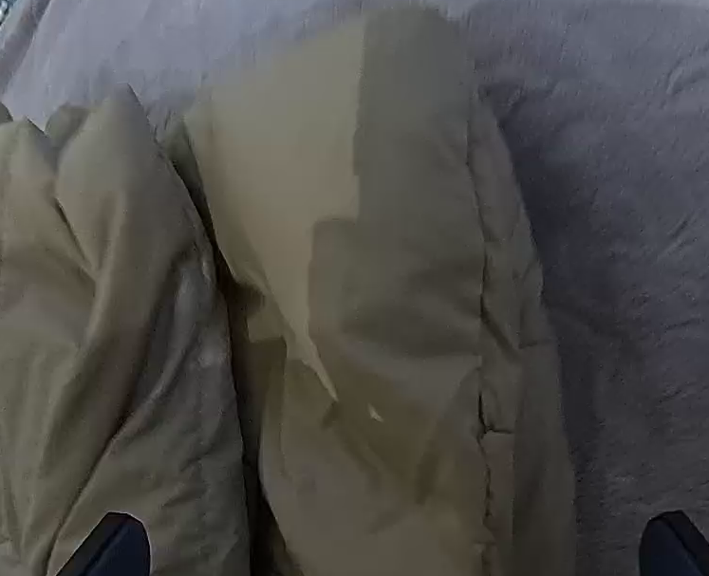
real distance the jacket near [312, 418] to point [639, 525]:
0.083 m
farther from camera (the jacket near [312, 418] vs point [77, 47]):
point [77, 47]
point [43, 207] → point [77, 47] length:
0.340 m
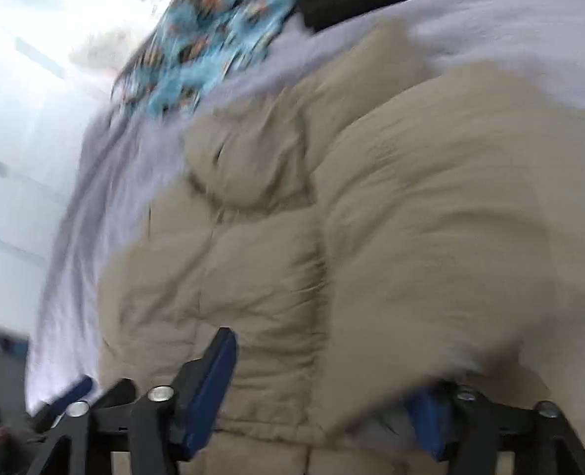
real distance the jacket near [271, 266] to point [525, 70]:
0.258 m
farther from camera (point [61, 153] vs the jacket near [271, 266]):
point [61, 153]
point [275, 399] → point [96, 145] length:
0.894 m
